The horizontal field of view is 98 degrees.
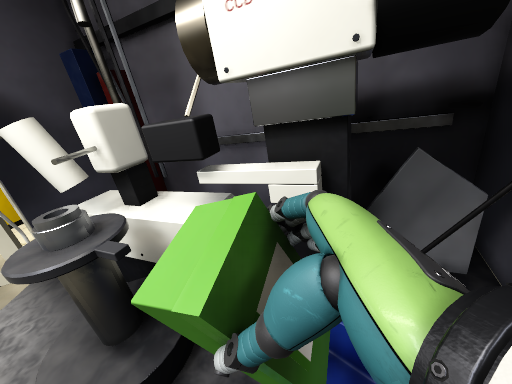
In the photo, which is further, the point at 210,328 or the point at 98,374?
the point at 98,374

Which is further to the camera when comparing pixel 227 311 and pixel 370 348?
pixel 227 311

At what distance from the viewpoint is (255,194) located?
18.4 cm

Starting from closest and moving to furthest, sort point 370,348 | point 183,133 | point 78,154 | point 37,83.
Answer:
point 370,348, point 183,133, point 78,154, point 37,83

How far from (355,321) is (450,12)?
313mm

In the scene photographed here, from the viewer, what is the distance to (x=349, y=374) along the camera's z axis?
1.205ft

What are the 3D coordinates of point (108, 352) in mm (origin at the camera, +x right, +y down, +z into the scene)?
(-272, 296, 411)

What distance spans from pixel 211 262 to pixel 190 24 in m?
0.336

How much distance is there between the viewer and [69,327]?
0.477 metres

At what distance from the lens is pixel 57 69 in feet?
2.768

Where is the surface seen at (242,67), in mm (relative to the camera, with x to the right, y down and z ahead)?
(-19, -174, 311)

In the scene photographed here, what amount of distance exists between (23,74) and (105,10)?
1.513 ft

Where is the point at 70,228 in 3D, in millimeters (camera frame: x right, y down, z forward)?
(-285, 56, 342)

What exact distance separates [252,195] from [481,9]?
28.8 cm

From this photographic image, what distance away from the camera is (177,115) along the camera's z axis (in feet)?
2.866

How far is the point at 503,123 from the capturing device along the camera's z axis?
0.472 metres

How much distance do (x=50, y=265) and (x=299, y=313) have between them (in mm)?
371

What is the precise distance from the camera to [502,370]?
4.2 cm

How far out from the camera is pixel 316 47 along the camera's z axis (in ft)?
0.878

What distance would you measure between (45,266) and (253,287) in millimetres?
322

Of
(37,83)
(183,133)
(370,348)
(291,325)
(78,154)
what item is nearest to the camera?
(370,348)

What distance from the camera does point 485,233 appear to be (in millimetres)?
531

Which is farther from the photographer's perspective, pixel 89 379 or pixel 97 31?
pixel 97 31
